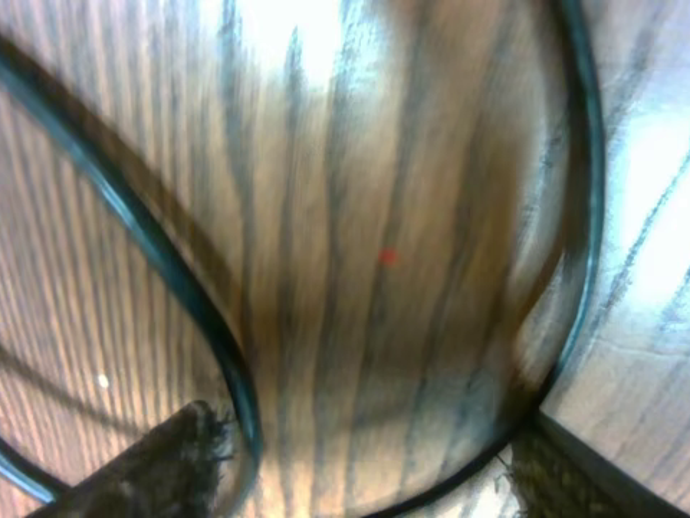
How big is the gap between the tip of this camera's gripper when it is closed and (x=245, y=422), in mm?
31

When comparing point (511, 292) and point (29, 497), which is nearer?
point (511, 292)

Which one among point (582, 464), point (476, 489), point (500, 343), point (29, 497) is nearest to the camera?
point (582, 464)

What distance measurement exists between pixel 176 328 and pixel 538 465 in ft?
0.241

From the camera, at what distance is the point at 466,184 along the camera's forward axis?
7.3 cm

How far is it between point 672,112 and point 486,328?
46 millimetres

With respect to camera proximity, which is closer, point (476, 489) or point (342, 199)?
point (342, 199)

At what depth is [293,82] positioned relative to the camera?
0.070 meters

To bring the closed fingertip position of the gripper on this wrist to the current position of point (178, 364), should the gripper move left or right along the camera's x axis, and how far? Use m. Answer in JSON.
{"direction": "left", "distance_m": 0.041}

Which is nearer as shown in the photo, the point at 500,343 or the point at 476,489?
the point at 500,343

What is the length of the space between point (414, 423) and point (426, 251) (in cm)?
4.3

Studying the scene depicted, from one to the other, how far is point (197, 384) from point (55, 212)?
0.147 ft

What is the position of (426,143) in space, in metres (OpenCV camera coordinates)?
(0.013, -0.018, 0.071)

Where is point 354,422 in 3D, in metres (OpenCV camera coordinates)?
(0.002, 0.036, 0.104)

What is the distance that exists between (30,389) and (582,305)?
0.403ft

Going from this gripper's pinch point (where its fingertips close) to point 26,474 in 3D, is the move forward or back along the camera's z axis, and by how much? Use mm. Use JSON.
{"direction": "forward", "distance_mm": 36}

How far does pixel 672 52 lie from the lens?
0.197 feet

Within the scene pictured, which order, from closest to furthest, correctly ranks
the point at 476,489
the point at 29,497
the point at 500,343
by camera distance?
the point at 500,343 < the point at 476,489 < the point at 29,497

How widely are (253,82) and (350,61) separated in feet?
0.049

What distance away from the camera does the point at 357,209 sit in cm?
7.8

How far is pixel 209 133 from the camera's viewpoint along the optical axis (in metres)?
0.076

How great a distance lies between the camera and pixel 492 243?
0.078 metres

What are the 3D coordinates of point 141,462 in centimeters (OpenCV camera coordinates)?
(-2.9, 3.0, 6.9)

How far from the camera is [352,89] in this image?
0.069 meters

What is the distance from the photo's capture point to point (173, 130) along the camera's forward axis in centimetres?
7.7

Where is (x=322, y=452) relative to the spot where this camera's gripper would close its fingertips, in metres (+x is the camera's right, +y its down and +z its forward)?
(-0.011, 0.011, 0.015)

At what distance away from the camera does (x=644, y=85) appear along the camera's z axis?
0.062 m
